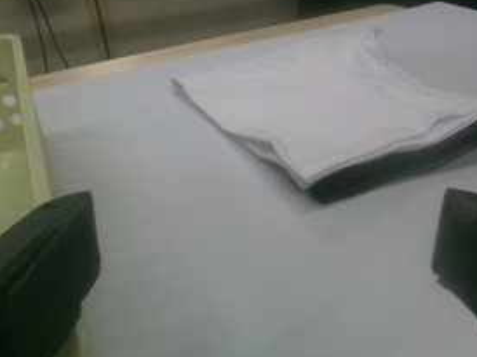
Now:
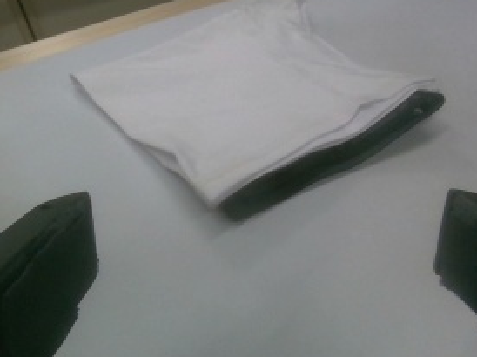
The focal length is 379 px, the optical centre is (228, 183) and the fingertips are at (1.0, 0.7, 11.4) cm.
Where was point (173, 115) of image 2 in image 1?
[264, 116]
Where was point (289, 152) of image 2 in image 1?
[374, 149]
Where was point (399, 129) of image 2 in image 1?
[475, 142]
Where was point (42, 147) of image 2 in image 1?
[147, 133]
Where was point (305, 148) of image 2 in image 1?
[388, 148]
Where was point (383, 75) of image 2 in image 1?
[458, 97]
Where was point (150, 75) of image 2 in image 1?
[241, 84]
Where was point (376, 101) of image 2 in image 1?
[453, 117]
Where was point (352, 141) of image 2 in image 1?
[430, 149]
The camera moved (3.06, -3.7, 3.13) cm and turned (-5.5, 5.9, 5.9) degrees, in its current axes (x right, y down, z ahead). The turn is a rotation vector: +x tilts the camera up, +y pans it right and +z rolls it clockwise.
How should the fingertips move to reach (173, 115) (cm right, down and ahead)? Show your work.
In image 1: (264, 116)
Lens distortion: small
With the camera's turn undone = (264, 116) rotated by (5.5, -5.9, -5.9) degrees = (216, 77)
Disparity in x = 216 - 173 = 43 px
Pixels from centre = 216 - 228 = -12 px
Depth = (focal length × move right - pixels from centre × move ahead) / disparity = (379 × 3.06 - (-12) × 3.13) / 43 = (1159.74 - (-37.56)) / 43 = 1197.3 / 43 = 27.8 cm
Right of the camera = (x - centre x) × depth / focal length = (173 - 228) × 27.8 / 379 = -4.0 cm
Down from the camera = (y - centre y) × depth / focal length = (115 - 183) × 27.8 / 379 = -5.0 cm
From the fingertips = (right, down, depth) - fingertips = (-4.0, -5.0, 27.8) - (1.0, 0.7, 11.4) = (-5.0, -5.7, 16.4) cm
Between the fingers? no
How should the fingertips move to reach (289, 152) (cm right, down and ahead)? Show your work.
In image 1: (374, 149)
Lens distortion: small
With the camera's turn undone = (374, 149) rotated by (5.5, -5.9, -5.9) degrees = (327, 101)
Disparity in y = 101 - 152 = -51 px
Pixels from centre = 101 - 183 = -82 px
Depth = (focal length × move down - pixels from centre × move ahead) / disparity = (379 × (-3.7) - (-82) × 3.13) / (-51) = (-1402.3 - (-256.66)) / (-51) = -1145.64 / (-51) = 22.5 cm
Right of the camera = (x - centre x) × depth / focal length = (289 - 228) × 22.5 / 379 = 3.6 cm
Down from the camera = (y - centre y) × depth / focal length = (152 - 183) × 22.5 / 379 = -1.8 cm
From the fingertips = (right, down, depth) - fingertips = (3.6, -1.8, 22.5) - (1.0, 0.7, 11.4) = (2.6, -2.5, 11.1) cm
Between the fingers? no
